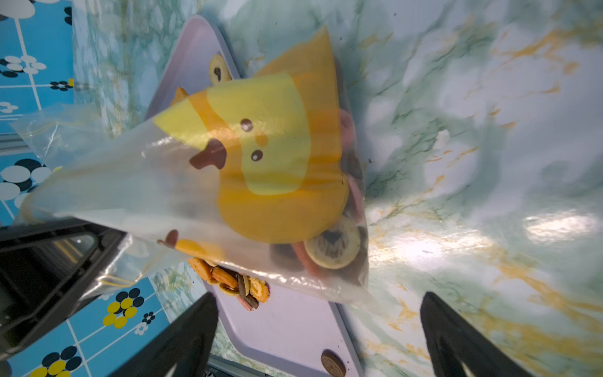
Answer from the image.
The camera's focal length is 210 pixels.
### The limp bag at 231,181 stays put; to reach it, must the lilac tray at 283,335 move farther from the camera or closer to it?
closer

### Relative to the limp bag at 231,181, is the gripper on the right? Yes or no?
yes

### gripper needs to line up with the lilac tray at 283,335 — move left or right?
left

### To move toward the lilac tray at 283,335, should the gripper go up or down in the image?
down

### If the robot picked up the lilac tray at 283,335 and carried it over to the limp bag at 231,181, would it move up or down in the image?
up

